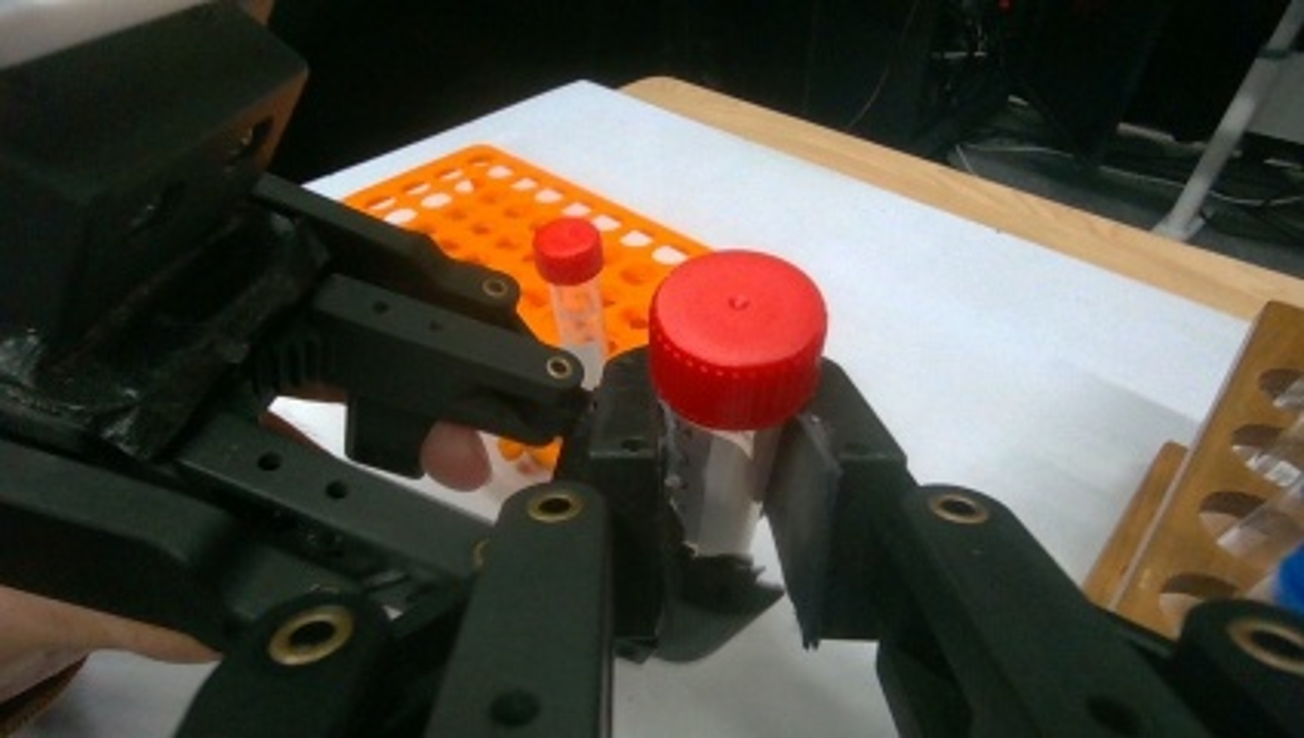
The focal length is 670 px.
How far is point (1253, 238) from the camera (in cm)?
144.8
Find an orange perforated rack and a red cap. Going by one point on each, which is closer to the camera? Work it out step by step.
Orange perforated rack: at (472, 198), depth ≈ 36.9 cm
Red cap: at (739, 315), depth ≈ 7.9 cm
Compare the depths: 7.9 < 36.9
Closer: red cap
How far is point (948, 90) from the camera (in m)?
1.656
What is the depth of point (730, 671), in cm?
22.0
